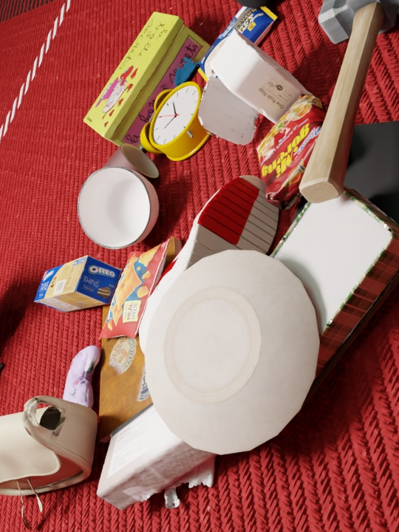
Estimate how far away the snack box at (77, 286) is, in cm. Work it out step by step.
Endpoints: (39, 283), (116, 283)
True span ≈ 11.3 cm
Span in the image = 116 - 39 = 77 px
Focal length ≈ 680 px
Depth = focal length × true span / span in the image = 680 × 11.3 / 77 = 99.8 cm
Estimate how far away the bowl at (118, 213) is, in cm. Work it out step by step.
Endpoints: (116, 166), (116, 249)
True span ≈ 11.7 cm
Span in the image = 249 - 166 = 83 px
Depth = focal length × true span / span in the image = 680 × 11.7 / 83 = 95.9 cm
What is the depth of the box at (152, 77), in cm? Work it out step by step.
Endpoints: (182, 19), (103, 137)
True span ≈ 23.4 cm
Span in the image = √((182 - 103)² + (137 - 19)²) = 142 px
Depth = focal length × true span / span in the image = 680 × 23.4 / 142 = 112.1 cm
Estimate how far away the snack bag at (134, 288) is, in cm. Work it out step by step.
Endpoints: (170, 237), (122, 336)
True span ≈ 14.1 cm
Span in the image = √((170 - 122)² + (336 - 237)²) = 110 px
Depth = focal length × true span / span in the image = 680 × 14.1 / 110 = 87.2 cm
